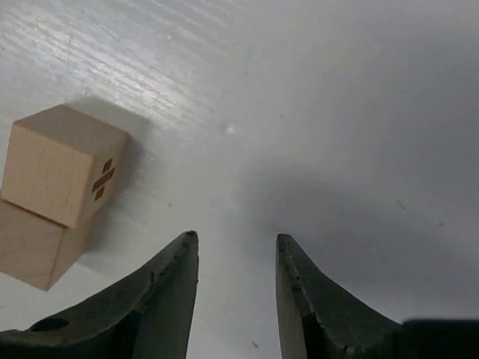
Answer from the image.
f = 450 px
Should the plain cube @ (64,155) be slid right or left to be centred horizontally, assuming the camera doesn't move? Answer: right
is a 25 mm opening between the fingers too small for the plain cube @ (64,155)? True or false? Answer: True
